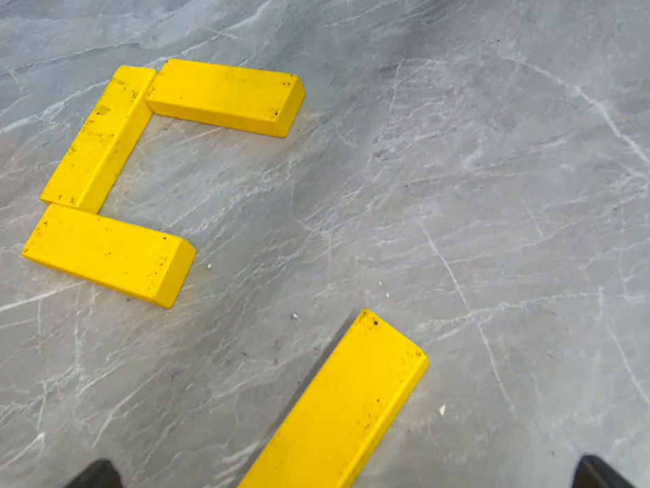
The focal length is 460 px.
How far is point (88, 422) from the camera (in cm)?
20.4
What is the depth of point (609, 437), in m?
0.156
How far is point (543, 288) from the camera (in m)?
0.182
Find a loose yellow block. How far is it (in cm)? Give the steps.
Location: (321, 451)
Edges: (278, 428), (354, 481)
Apparent span = √((354 − 278)² + (481 − 428)²) = 93 px
Physical span ≈ 3.2 cm
Depth = focal length × physical span ÷ apparent span = 460 × 3.2 ÷ 93 = 15.8 cm
